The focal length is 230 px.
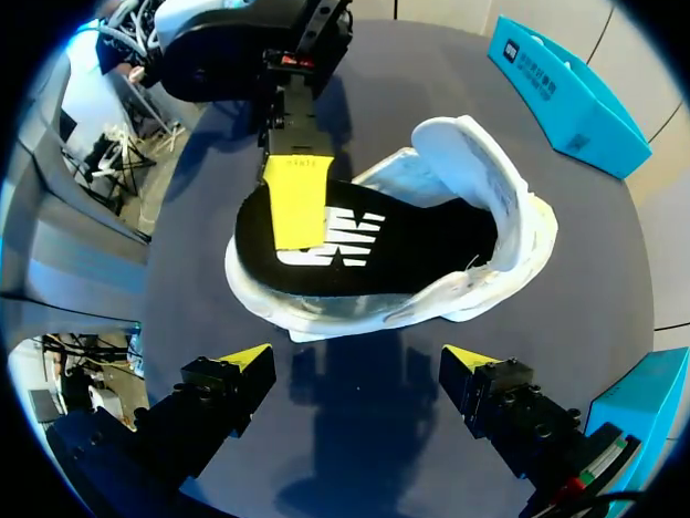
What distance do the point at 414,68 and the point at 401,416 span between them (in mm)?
528

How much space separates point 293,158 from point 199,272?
224mm

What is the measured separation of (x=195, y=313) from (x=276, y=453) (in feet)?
0.593

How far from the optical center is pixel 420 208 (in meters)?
0.153

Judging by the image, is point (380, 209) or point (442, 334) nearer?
point (380, 209)

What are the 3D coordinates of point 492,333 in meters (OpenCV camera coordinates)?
(0.145, 0.074, 0.188)

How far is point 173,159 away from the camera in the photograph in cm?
139.4

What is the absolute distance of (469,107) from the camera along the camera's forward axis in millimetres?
271

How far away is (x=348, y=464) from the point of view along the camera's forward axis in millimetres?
167

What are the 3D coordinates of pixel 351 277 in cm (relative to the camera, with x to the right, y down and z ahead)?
(0.3, 1.0, 12.5)

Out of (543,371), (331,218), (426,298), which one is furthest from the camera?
(543,371)

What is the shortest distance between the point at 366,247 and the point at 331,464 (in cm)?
22.0

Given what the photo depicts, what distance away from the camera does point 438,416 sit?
0.173 metres

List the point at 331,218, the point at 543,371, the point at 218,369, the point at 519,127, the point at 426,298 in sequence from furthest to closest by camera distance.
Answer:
the point at 519,127 → the point at 543,371 → the point at 331,218 → the point at 426,298 → the point at 218,369

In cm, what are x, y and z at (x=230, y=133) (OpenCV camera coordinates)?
(-18.4, -19.9, 29.9)

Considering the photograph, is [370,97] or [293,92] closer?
[293,92]

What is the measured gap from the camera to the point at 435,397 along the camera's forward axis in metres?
0.179

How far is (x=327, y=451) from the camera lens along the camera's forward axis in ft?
0.570

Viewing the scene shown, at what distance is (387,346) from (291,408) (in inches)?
4.49

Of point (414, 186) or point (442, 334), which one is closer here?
point (414, 186)

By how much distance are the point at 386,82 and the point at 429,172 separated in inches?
11.73

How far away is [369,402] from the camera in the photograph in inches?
7.30

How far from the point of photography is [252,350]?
0.094m
